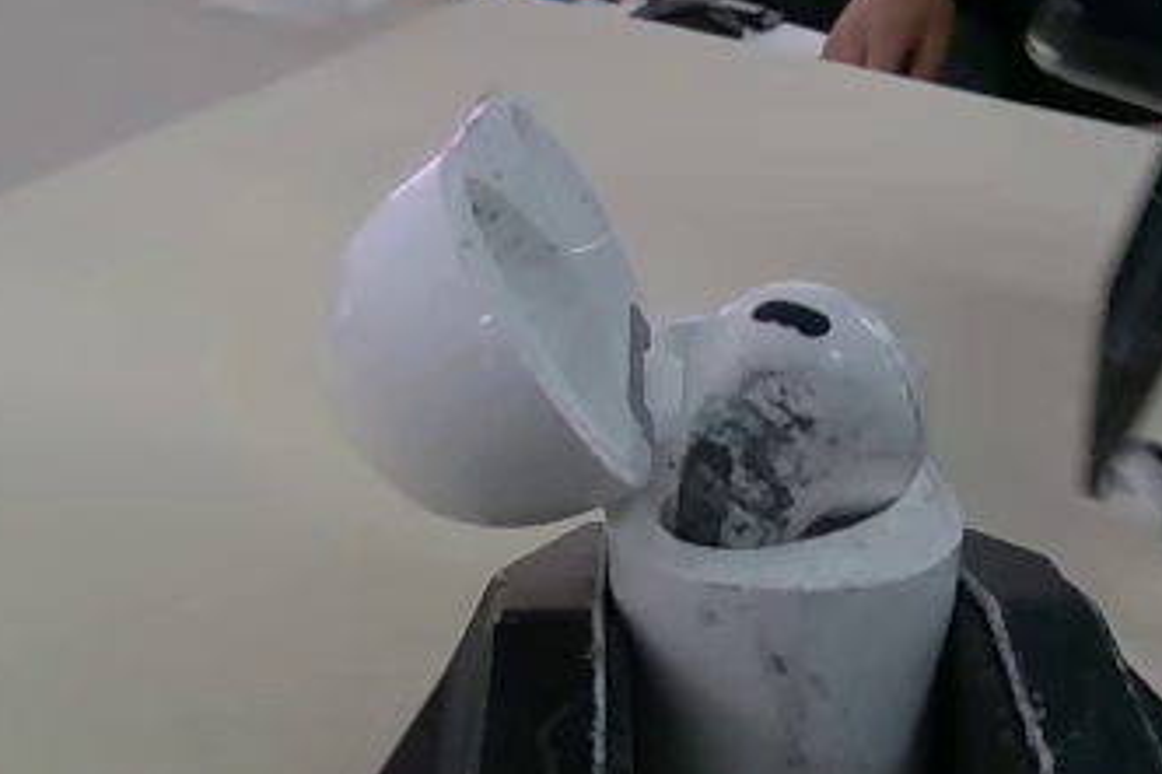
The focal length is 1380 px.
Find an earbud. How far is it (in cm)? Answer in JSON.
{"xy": [806, 439], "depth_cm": 7.3}
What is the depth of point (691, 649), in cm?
7.4
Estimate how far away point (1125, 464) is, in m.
0.278
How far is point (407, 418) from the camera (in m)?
0.068
